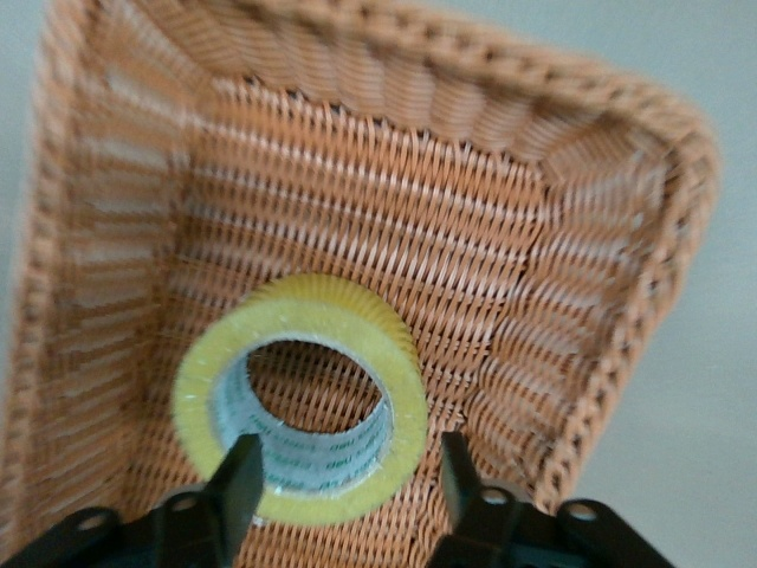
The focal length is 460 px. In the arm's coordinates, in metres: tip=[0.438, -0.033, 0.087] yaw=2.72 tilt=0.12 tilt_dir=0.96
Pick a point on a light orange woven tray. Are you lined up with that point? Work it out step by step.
Light orange woven tray: pixel (513, 188)
Going straight down, the gripper lands at: (362, 366)
Offset right in the picture: about 0.075 m
Offset up in the picture: about 0.090 m
Picture right, in the arm's axes = (cos(yaw), sin(yaw)) = (cos(2.72), sin(2.72)) = (-0.912, 0.409)
Picture up, in the arm's axes = (-sin(yaw), cos(yaw)) = (-0.409, -0.912)
Move = offset right * picture right + offset up * picture up = 0.075 * (-0.912, 0.409) + 0.090 * (-0.409, -0.912) = (-0.105, -0.051) m
Target = tip + move = (0.438, -0.033) + (-0.105, -0.051) = (0.333, -0.084) m
Length of the move = sqrt((-0.105)^2 + (-0.051)^2) = 0.117 m
Lined up (within 0.02 m)? 0.117 >= 0.02, so no
